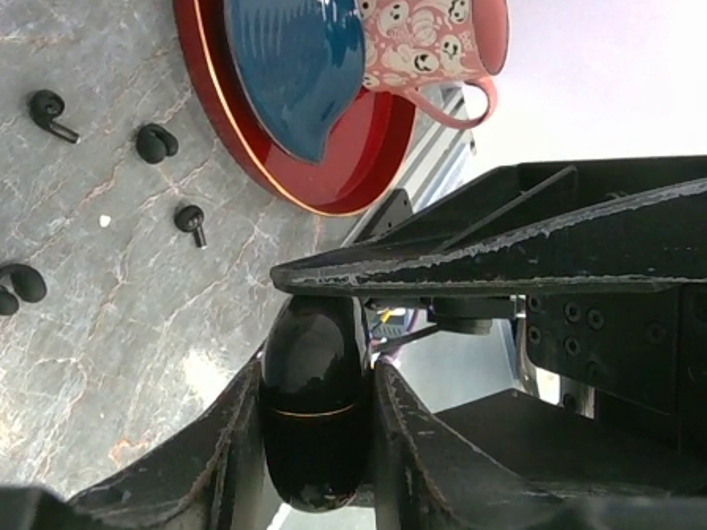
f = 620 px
the point at (523, 119) range from camera: 29.7 inches.
measured depth of the point at (587, 472): 5.3 inches.
camera range gap the point at (187, 60) over the point at (591, 284): 10.4 inches.
range to the point at (191, 232): 15.6 inches.
estimated depth of the point at (692, 190): 4.5 inches.
the point at (133, 349) camera distance: 14.1 inches.
the point at (692, 190) ↔ the point at (187, 60) distance: 13.4 inches.
